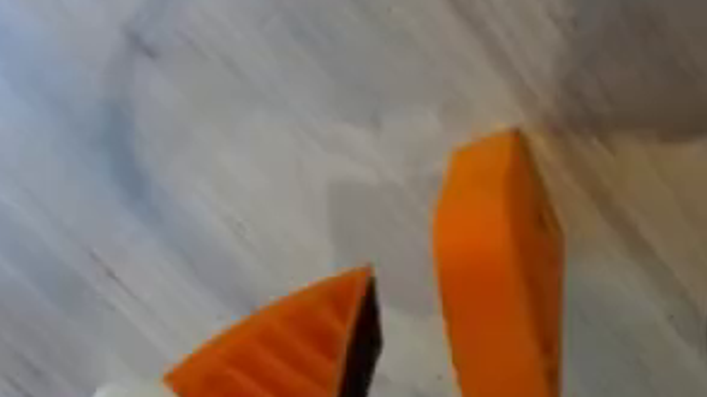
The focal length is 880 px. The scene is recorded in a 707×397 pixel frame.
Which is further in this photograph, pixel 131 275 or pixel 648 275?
pixel 131 275

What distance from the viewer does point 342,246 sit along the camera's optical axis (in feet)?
0.895

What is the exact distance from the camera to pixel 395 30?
24.2 cm

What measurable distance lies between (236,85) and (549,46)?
8.7cm

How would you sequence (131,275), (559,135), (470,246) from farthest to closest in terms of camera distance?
(131,275), (559,135), (470,246)

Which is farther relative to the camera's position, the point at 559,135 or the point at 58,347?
the point at 58,347

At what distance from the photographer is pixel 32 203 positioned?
0.288 meters

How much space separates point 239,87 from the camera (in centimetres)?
25.9

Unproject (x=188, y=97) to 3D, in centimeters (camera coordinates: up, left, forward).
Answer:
(2.8, 4.4, 26.3)

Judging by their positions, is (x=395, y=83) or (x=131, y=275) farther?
(x=131, y=275)

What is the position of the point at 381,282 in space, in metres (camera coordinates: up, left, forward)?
(-0.026, -0.009, 0.276)

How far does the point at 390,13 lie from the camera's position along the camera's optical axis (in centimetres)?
24.0

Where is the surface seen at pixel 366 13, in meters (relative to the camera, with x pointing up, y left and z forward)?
(0.049, -0.004, 0.242)

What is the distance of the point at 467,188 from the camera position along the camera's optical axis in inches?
8.57

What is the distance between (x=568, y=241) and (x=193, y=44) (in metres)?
0.118

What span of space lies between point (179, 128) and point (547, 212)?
0.107 metres

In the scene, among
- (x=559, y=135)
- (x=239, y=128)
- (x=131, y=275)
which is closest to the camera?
(x=559, y=135)

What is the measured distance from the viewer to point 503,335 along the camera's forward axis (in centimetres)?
18.3

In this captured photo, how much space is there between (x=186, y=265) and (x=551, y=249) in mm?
118

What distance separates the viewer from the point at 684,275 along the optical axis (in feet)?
0.827

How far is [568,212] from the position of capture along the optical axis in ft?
0.828

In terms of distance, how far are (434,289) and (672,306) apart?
0.074 meters

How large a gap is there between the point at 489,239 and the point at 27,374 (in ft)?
0.633
